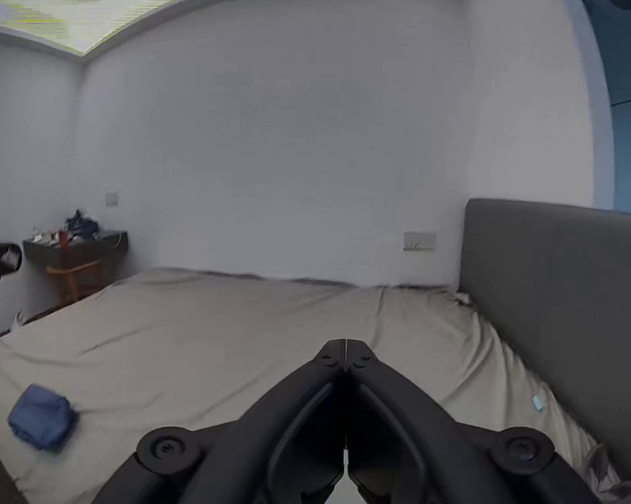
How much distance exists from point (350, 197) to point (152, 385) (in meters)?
1.185

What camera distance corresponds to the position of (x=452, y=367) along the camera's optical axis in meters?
0.659

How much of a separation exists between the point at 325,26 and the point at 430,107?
78.1cm

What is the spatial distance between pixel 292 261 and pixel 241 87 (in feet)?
3.486

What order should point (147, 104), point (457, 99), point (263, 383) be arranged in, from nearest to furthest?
1. point (263, 383)
2. point (457, 99)
3. point (147, 104)

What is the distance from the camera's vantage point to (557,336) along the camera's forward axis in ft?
1.490

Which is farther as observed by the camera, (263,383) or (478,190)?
(478,190)

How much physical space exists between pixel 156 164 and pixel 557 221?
2.041m

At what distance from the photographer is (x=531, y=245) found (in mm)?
609

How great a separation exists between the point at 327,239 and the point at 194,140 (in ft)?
3.349

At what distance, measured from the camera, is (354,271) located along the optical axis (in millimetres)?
1410

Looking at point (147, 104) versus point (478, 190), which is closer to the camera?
point (478, 190)

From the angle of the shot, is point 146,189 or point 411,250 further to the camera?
point 146,189

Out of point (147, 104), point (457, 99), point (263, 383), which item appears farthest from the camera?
point (147, 104)

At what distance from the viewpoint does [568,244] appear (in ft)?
1.431

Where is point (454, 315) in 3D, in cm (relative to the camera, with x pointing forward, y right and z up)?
(98.4, 58.9, -28.2)

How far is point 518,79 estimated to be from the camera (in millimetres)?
627

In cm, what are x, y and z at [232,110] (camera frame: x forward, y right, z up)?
(130.9, -50.5, 81.0)

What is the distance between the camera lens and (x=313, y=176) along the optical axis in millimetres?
1325

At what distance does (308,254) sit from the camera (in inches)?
56.30

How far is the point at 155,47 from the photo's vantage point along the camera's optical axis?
1276 mm

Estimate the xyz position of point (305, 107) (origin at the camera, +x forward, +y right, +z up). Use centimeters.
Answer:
(124.4, -6.9, 77.0)

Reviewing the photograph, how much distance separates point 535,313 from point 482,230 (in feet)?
1.664
